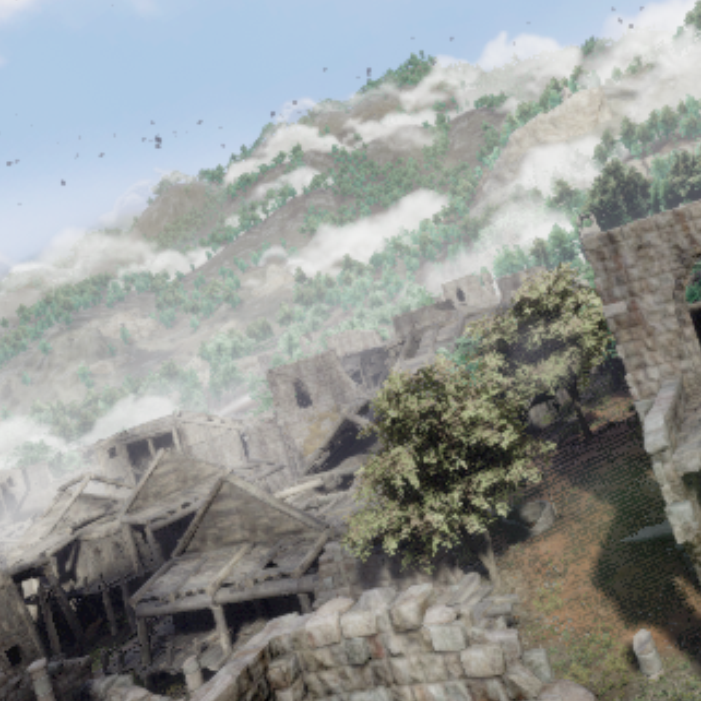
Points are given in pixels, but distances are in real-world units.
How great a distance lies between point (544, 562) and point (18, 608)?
102ft

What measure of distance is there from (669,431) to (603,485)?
13.2 metres

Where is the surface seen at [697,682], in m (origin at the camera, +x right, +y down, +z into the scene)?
(8.30, 7.82, 16.63)

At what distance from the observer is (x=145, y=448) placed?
248ft

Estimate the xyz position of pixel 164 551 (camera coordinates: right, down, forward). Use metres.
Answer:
(-11.16, 12.47, 50.42)

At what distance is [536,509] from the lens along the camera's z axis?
27556 millimetres

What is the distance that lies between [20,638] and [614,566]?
33492 mm

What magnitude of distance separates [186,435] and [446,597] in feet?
189

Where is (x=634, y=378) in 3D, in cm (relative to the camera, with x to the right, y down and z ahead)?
(841, 90, 1977)

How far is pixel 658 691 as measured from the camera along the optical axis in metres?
17.0

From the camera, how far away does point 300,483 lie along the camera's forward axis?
140 feet

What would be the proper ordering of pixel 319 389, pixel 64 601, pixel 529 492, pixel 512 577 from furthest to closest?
pixel 319 389 → pixel 64 601 → pixel 529 492 → pixel 512 577

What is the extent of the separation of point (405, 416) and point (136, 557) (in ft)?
105

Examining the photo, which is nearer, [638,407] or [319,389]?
[638,407]

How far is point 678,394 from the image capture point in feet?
56.4

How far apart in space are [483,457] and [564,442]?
1593 centimetres

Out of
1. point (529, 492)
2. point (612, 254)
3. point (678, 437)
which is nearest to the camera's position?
point (678, 437)

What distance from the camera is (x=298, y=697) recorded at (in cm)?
1300

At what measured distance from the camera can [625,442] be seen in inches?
1209

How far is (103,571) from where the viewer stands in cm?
5117

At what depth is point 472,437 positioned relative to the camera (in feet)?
68.4

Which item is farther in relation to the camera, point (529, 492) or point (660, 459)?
point (529, 492)
